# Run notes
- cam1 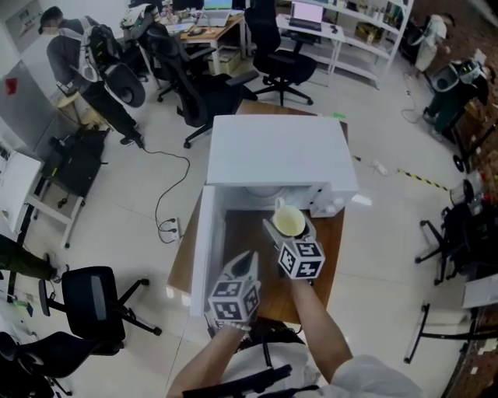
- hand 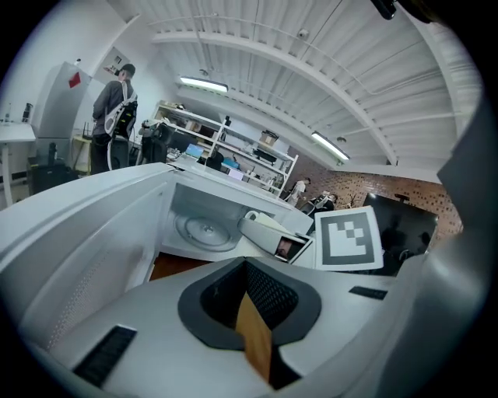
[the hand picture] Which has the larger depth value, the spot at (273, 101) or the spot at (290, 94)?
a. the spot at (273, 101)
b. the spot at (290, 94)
a
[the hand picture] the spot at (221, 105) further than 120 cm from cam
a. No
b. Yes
b
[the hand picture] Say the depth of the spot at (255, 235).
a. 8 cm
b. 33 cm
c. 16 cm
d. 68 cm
c
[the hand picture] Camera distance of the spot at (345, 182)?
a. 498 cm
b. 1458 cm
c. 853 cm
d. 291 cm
d
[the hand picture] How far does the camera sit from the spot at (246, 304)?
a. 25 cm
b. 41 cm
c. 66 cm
a
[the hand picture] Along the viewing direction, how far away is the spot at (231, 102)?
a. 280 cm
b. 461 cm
a
